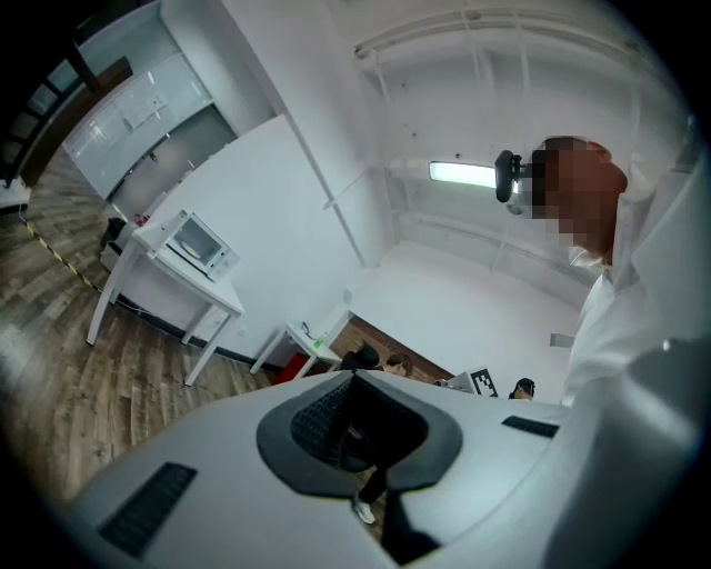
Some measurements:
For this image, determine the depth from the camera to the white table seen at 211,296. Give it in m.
0.82
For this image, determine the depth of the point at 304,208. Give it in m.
1.68
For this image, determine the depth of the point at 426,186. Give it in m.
2.15
